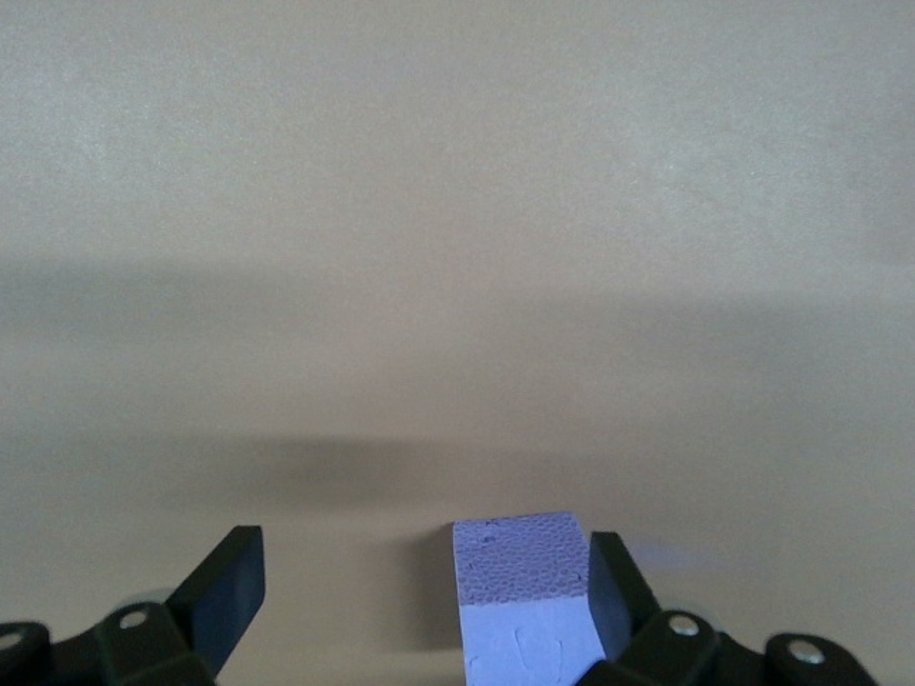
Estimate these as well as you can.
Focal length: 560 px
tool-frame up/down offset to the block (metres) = down by 0.051
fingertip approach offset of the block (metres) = 0.043
